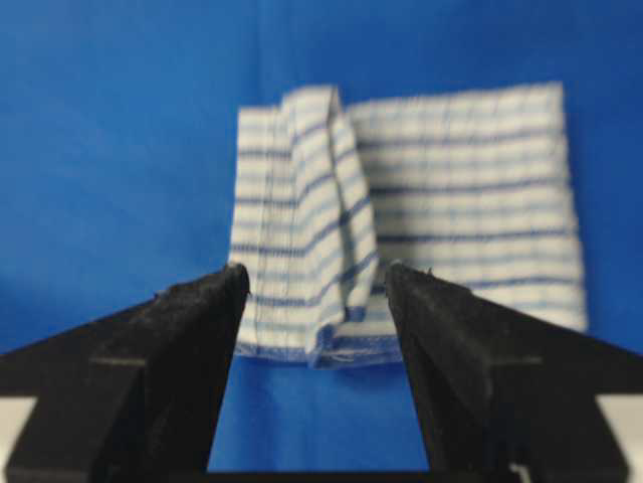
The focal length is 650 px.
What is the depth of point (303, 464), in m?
0.317
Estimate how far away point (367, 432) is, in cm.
32.2
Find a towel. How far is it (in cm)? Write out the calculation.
Pixel: (447, 183)
Opposite edges: (231, 233), (572, 211)
Size in the image = sqrt((572 - 231)**2 + (233 - 211)**2) = 342 px
True size ~ 17.9 cm
Depth = focal length * true size / size in the image = 650 * 17.9 / 342 = 34.0 cm
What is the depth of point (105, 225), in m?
0.364
